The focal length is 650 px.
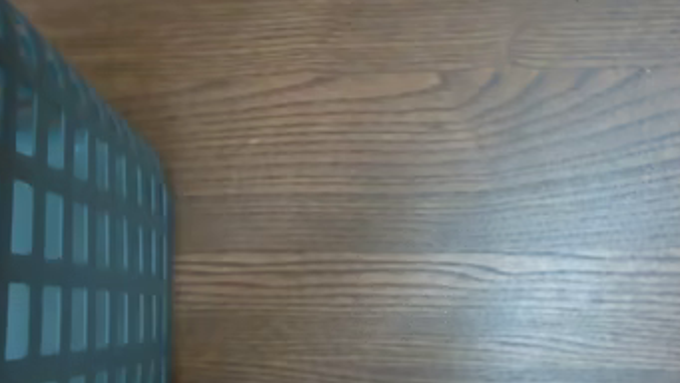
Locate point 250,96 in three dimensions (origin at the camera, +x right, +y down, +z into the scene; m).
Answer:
(-0.063, -0.067, 0.460)

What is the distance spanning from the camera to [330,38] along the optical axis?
1.505 feet

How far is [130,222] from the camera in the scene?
1.159ft

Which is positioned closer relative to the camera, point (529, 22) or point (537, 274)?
point (537, 274)

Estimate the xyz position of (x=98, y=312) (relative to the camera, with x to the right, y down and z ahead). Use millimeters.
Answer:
(-110, 55, 297)

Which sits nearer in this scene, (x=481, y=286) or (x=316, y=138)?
(x=481, y=286)

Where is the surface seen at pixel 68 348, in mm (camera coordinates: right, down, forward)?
(-109, 63, 263)

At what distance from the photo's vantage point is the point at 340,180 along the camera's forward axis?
1.441 ft

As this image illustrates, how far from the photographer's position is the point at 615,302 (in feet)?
1.311

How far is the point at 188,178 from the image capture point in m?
0.456

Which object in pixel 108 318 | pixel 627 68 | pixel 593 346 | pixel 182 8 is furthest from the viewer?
pixel 182 8

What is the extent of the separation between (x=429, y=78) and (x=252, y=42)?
130 mm

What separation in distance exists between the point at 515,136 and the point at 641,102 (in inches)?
3.32

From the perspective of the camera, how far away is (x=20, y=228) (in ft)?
0.753

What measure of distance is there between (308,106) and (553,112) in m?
0.166

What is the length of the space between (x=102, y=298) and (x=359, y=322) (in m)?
0.173

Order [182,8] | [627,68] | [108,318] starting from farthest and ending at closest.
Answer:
[182,8] > [627,68] > [108,318]

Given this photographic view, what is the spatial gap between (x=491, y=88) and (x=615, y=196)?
0.350ft

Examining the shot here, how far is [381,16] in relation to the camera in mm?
456

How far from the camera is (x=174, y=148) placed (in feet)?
1.513

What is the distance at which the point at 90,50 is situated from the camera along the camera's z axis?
485 mm

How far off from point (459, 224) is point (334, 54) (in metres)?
0.147

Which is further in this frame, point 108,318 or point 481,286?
point 481,286
